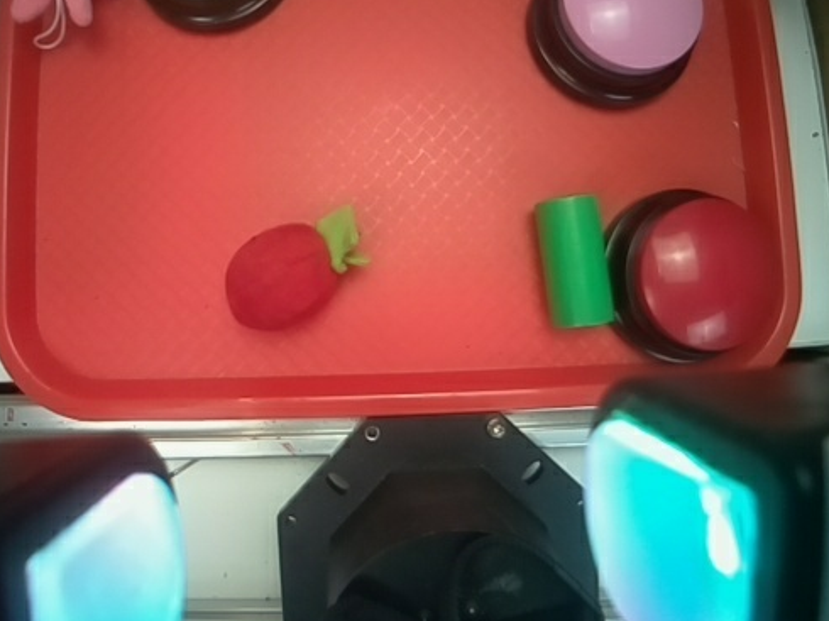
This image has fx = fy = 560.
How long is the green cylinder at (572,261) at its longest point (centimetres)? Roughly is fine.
6
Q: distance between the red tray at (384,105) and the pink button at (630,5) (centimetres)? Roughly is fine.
13
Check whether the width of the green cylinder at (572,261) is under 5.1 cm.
Yes.
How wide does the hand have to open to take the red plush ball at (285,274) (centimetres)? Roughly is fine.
5
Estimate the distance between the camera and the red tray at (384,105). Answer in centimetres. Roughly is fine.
29
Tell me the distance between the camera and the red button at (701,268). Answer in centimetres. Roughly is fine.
25
